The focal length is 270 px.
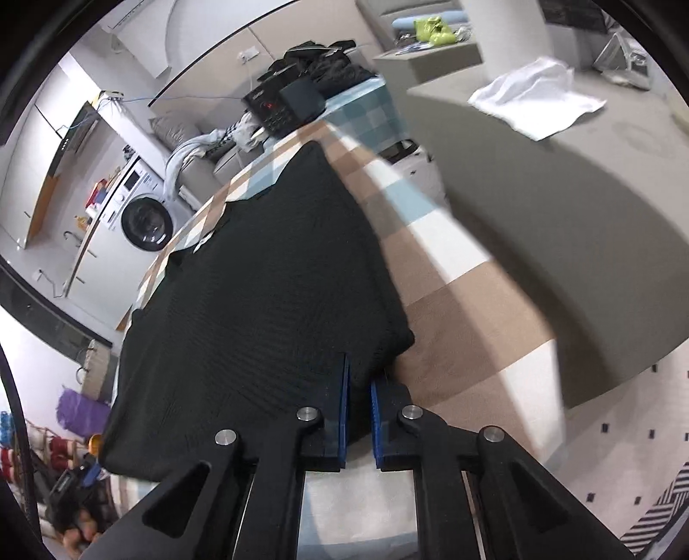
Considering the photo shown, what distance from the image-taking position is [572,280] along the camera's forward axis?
0.18 meters

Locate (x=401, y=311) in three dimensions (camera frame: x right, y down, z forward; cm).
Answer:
(3.0, 1.0, 16.0)

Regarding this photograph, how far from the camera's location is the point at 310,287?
0.21m

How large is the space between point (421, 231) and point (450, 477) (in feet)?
0.59

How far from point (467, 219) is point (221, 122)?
2460 millimetres

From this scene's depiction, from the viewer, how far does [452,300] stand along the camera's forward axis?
15.9cm

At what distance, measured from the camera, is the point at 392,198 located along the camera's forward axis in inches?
9.41

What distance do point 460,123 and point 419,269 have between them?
167mm

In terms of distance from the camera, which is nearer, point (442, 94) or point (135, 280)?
point (442, 94)

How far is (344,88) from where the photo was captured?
1018mm

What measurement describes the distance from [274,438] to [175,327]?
31.4 centimetres

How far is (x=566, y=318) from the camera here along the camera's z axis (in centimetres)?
22.5

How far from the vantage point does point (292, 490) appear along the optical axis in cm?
5.0

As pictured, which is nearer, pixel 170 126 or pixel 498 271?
pixel 498 271

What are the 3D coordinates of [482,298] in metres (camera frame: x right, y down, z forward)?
(0.080, 0.002, 0.149)

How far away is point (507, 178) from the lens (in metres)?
0.20

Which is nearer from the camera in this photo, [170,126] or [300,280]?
[300,280]
